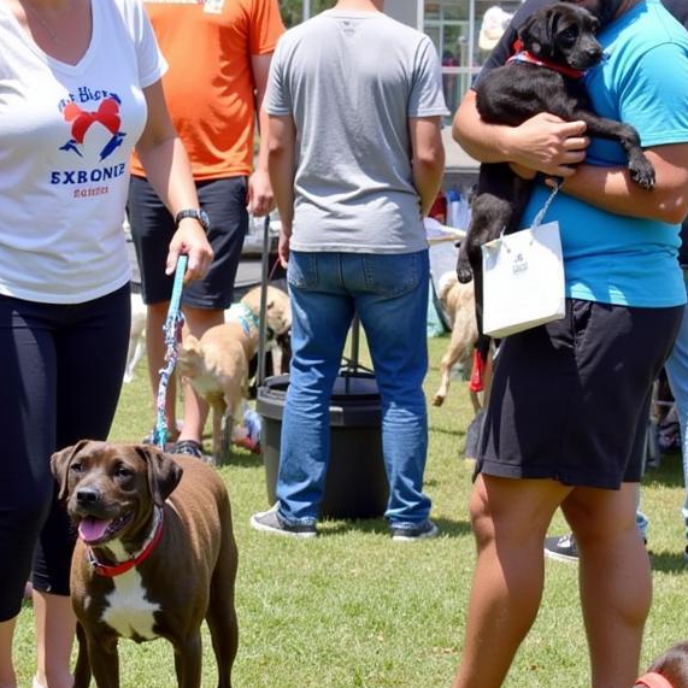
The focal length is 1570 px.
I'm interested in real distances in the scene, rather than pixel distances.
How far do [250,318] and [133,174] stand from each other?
1756 millimetres

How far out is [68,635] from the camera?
14.6 feet

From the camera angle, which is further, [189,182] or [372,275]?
[372,275]

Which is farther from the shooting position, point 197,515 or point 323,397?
point 323,397

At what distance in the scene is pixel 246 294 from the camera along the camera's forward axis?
11575 mm

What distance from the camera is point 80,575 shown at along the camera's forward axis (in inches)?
153

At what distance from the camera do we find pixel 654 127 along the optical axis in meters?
3.66

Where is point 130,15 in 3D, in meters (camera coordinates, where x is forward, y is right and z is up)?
(4.17, -0.57, 0.88)

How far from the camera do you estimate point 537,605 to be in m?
3.90

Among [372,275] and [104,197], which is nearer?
[104,197]

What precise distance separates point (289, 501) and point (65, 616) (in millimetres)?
2548

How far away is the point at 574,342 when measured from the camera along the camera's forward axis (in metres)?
3.69

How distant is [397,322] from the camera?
22.0 feet

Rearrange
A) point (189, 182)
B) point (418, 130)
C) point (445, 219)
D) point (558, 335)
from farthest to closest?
1. point (445, 219)
2. point (418, 130)
3. point (189, 182)
4. point (558, 335)

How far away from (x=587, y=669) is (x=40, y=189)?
7.74 feet

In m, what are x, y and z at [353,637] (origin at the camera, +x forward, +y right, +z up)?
(5.33, 0.03, -1.00)

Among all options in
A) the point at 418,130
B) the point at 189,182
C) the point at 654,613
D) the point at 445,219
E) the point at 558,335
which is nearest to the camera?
the point at 558,335

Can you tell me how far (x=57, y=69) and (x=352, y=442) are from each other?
356cm

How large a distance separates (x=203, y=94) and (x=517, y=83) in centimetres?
422

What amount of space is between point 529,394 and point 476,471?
30 cm

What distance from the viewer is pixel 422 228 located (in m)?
6.79

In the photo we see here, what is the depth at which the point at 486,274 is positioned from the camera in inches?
150

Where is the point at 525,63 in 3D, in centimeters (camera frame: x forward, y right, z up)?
(379, 43, 67)
